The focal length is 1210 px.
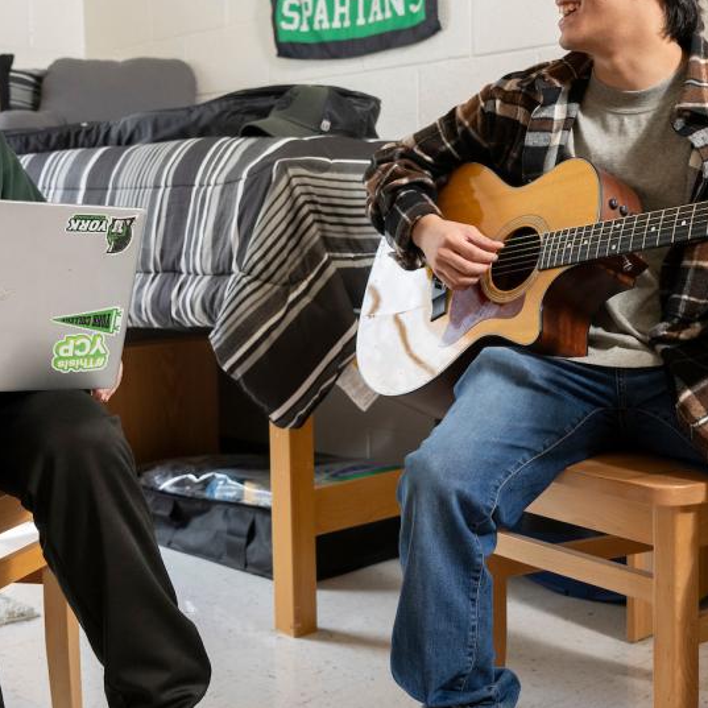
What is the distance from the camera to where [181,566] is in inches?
96.7

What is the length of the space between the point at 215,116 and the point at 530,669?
124 cm

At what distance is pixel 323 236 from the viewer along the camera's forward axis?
2.00 m

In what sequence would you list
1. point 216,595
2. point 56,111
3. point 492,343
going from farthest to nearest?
point 56,111, point 216,595, point 492,343

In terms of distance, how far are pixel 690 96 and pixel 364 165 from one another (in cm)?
76

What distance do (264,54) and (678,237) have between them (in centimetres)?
224

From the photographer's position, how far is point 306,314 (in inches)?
77.8

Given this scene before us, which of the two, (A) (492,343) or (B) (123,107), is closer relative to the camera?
(A) (492,343)

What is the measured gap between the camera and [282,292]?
6.50ft

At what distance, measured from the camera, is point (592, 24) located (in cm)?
147

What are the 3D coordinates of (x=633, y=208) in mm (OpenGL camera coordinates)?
(335, 174, -1429)

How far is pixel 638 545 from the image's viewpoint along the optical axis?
1.74 metres

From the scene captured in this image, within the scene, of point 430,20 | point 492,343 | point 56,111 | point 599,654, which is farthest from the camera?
point 56,111

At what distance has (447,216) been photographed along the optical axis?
1.66 m

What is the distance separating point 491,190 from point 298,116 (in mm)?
873

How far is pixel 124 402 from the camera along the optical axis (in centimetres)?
285

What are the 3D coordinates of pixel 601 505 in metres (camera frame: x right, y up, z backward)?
(0.29, -0.18, -1.40)

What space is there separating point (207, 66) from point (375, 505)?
71.3 inches

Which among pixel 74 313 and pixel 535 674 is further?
pixel 535 674

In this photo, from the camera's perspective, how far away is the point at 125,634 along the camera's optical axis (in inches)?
50.4

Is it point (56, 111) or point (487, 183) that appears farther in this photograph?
point (56, 111)

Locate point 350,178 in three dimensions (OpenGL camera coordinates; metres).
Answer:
(-0.01, 0.30, -2.03)

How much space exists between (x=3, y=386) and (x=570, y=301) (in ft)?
2.20
